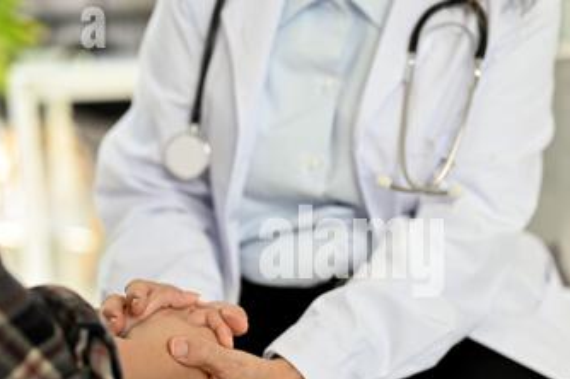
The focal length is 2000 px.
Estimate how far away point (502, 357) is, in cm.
207.5
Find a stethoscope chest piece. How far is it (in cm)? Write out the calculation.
Location: (188, 154)
Edges: (180, 178), (197, 127)
Span in pixels = √((197 − 180)² + (178 − 127)²) = 54 px
Physical span ≈ 5.5 cm
Depth = focal length × physical span / span in pixels = 2000 × 5.5 / 54 = 203.7 cm
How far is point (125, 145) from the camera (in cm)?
213.4
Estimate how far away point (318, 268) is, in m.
2.026
